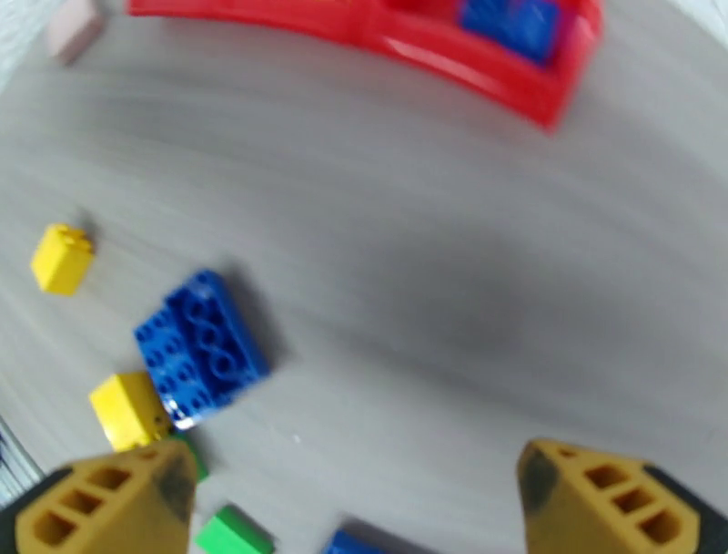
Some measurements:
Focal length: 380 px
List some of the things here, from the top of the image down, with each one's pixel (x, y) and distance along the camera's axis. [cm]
- blue toy brick: [486, 17], 18.6 cm
- blue toy brick: [532, 25], 18.2 cm
- red plastic tray: [428, 34], 16.5 cm
- yellow toy brick: [64, 255], 19.1 cm
- blue toy brick: [197, 350], 18.3 cm
- yellow toy brick: [128, 408], 16.8 cm
- green toy brick: [227, 532], 16.8 cm

